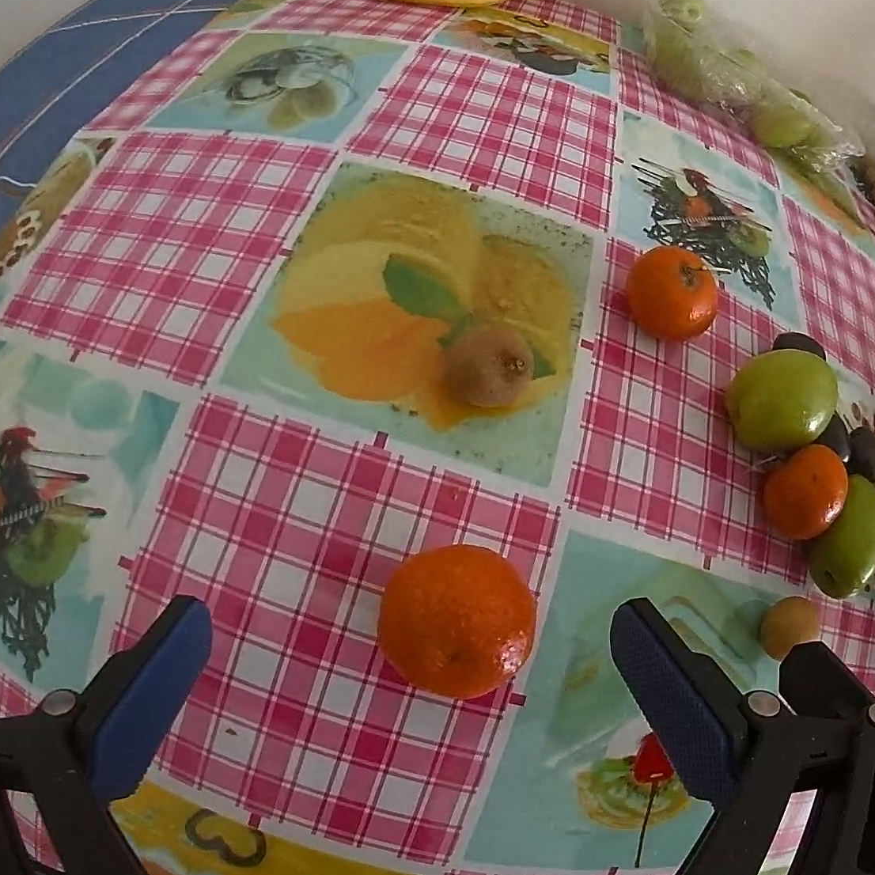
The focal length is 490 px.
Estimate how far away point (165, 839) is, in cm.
10.7
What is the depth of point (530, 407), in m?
0.157
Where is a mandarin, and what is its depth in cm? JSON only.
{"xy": [672, 293], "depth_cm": 14.4}
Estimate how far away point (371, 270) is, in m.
0.167
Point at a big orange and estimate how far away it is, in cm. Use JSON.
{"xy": [456, 632], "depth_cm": 10.4}
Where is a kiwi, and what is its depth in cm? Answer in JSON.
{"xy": [490, 365], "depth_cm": 13.5}
